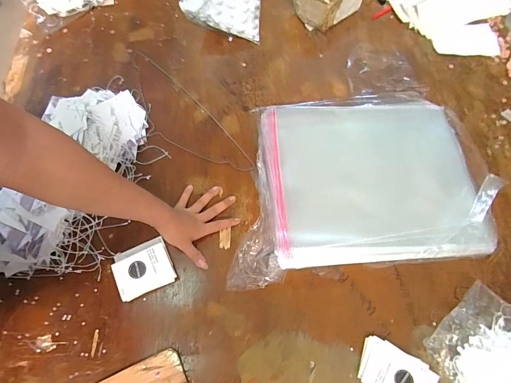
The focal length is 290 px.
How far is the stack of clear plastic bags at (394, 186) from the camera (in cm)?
55.8
